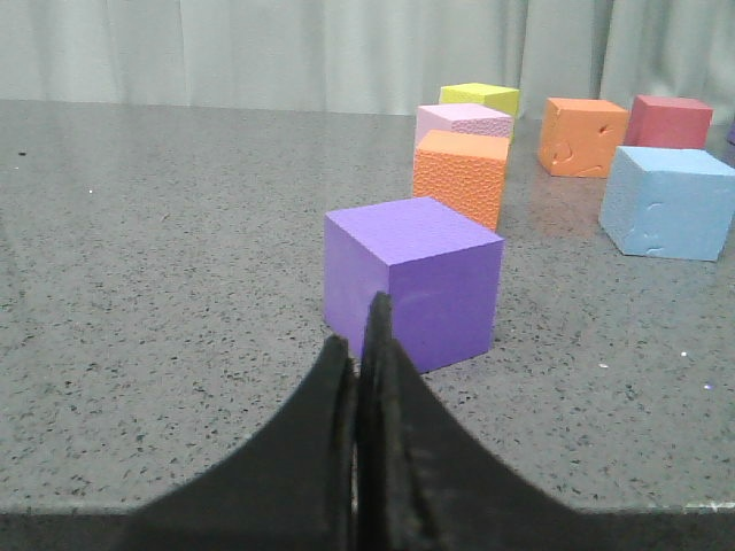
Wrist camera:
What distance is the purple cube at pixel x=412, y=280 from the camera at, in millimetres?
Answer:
Estimated at 228 millimetres.
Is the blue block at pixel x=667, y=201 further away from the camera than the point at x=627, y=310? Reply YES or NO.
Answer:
YES
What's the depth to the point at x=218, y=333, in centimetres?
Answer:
It's 27.6 centimetres away.
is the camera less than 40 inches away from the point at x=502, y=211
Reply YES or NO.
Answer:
YES
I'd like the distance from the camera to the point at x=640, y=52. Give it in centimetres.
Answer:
Around 72.9 centimetres.
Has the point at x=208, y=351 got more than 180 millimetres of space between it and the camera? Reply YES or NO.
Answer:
YES
